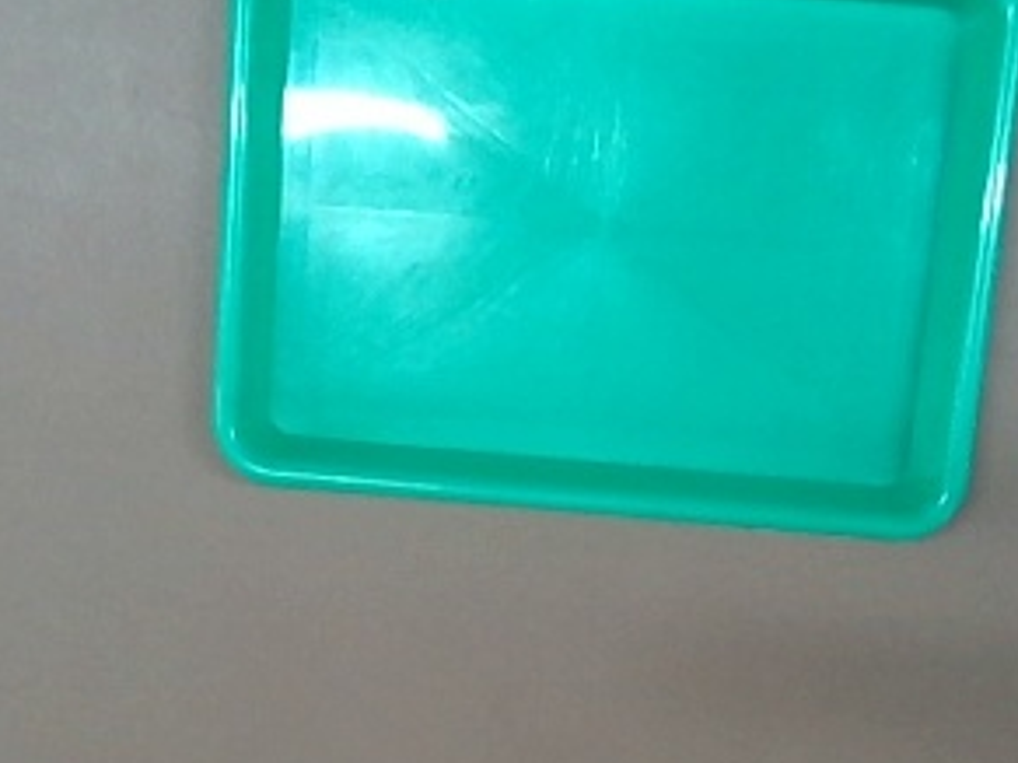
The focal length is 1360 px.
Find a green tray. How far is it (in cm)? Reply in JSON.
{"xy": [617, 211], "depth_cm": 61.0}
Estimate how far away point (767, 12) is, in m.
0.593
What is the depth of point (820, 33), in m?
0.593
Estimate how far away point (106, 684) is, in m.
0.657
